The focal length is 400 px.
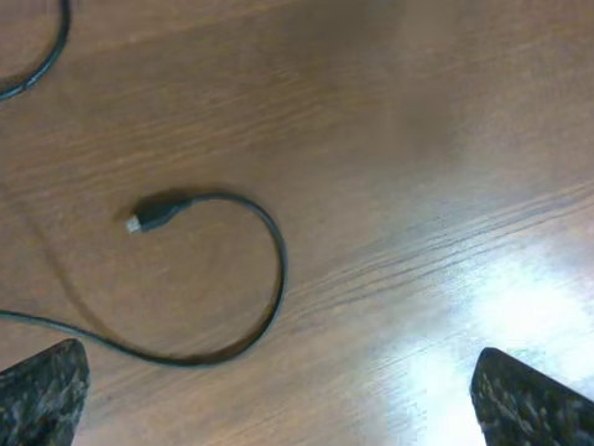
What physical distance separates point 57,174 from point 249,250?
0.162m

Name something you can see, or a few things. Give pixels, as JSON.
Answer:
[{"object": "looped cable", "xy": [280, 266]}]

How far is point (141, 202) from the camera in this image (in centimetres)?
32.1

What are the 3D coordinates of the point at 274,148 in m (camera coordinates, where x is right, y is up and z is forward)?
(-0.020, 0.064, 0.346)

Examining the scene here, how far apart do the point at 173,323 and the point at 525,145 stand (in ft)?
1.245

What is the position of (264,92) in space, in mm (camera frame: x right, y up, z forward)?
(-28, 111, 342)

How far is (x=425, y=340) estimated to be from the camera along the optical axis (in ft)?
1.284

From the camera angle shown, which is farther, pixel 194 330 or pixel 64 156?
pixel 194 330

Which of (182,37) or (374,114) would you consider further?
(374,114)

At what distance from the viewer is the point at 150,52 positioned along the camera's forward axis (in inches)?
12.52

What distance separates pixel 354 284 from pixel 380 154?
12.2 centimetres

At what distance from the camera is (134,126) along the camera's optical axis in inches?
12.50

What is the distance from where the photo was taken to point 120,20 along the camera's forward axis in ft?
1.022

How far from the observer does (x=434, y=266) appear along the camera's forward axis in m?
0.390

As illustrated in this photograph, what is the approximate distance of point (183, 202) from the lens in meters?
0.325

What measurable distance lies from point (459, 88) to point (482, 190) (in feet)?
0.331

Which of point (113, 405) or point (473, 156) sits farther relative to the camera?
point (473, 156)

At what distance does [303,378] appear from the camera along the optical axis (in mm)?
363
